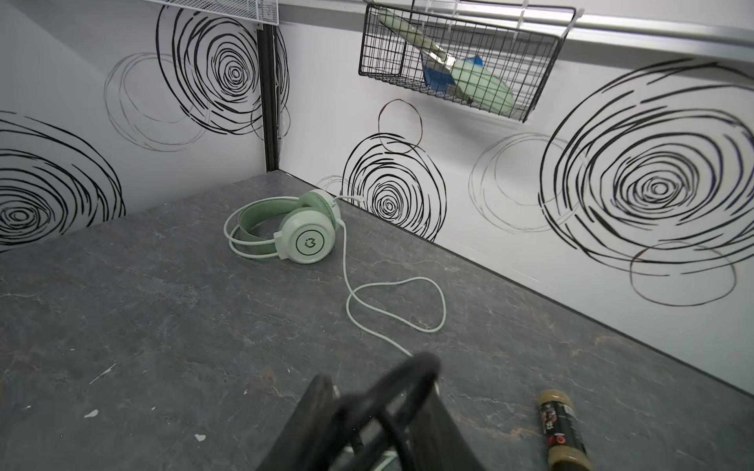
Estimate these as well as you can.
> If the aim is to nudge the mint-green headphones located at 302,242 so it ends up nearer the small brown bottle located at 566,445, should the gripper contact the mint-green headphones on its right or left side from the camera's perspective?
left
> Leave the leftmost of the two items and take the other. Which one gets taken, the small brown bottle located at 566,445 or the mint-green headphones?
the small brown bottle
> If the camera's near clipping plane were pushed steadily outward, which of the mint-green headphones or the small brown bottle located at 566,445 would get clipped first?
the small brown bottle
> A rope from the camera is just long enough to reach the mint-green headphones. Would it reach the small brown bottle located at 566,445 too?
yes
